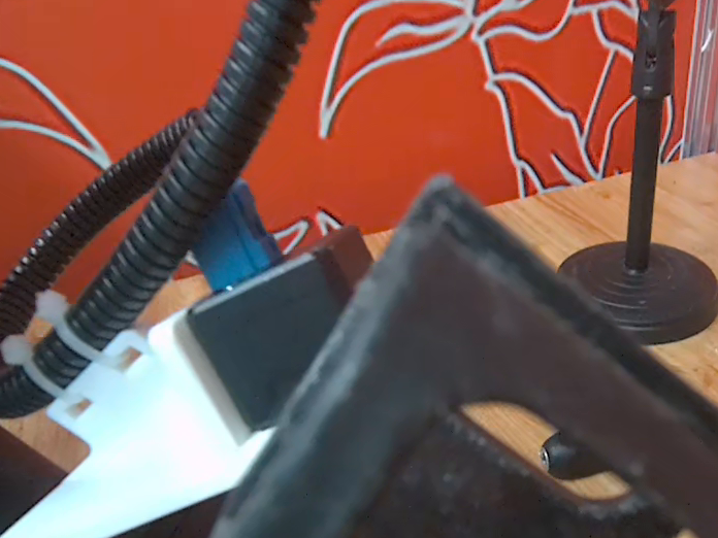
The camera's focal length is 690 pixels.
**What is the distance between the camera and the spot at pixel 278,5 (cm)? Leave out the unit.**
10.7

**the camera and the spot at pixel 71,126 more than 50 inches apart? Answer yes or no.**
no

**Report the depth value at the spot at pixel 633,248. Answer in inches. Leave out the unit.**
17.8

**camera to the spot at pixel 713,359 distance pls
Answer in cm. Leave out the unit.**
39.8

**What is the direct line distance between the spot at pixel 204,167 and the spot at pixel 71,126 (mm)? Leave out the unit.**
507

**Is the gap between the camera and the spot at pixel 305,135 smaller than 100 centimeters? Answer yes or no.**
yes

